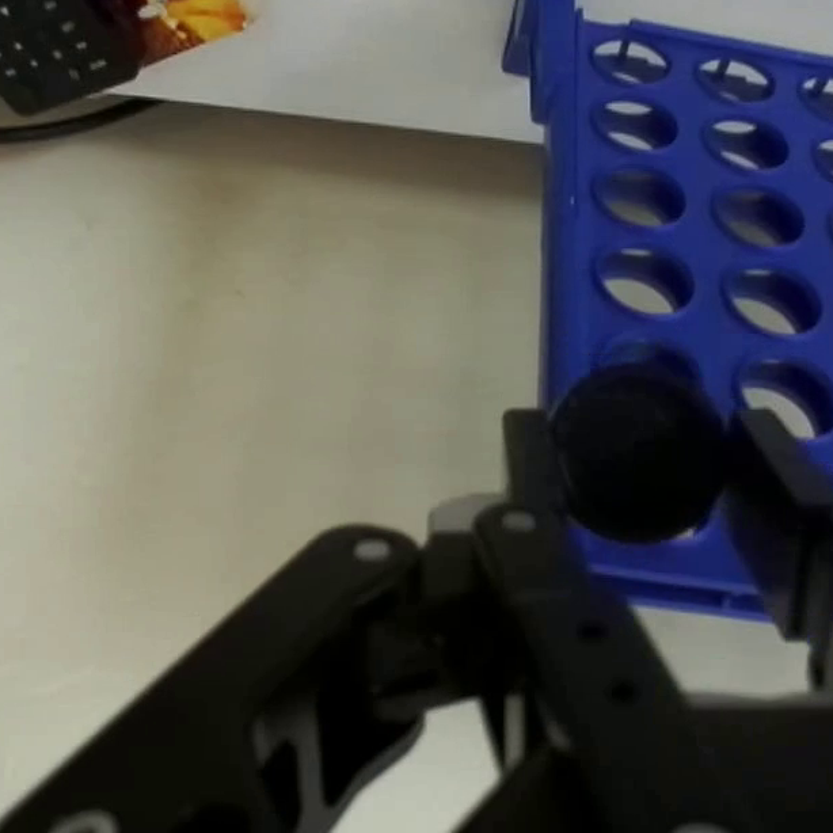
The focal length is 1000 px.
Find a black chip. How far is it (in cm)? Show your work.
Pixel: (638, 453)
Opposite edges: (624, 363), (667, 538)
Apparent size = sqrt((667 - 624)^2 + (538 - 363)^2) = 180 px
Real size ≈ 2.9 cm
Distance = focal length * real size / apparent size = 1000 * 2.9 / 180 = 16.1 cm
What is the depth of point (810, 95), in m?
0.30
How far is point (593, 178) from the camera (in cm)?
25.5
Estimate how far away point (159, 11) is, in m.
0.36
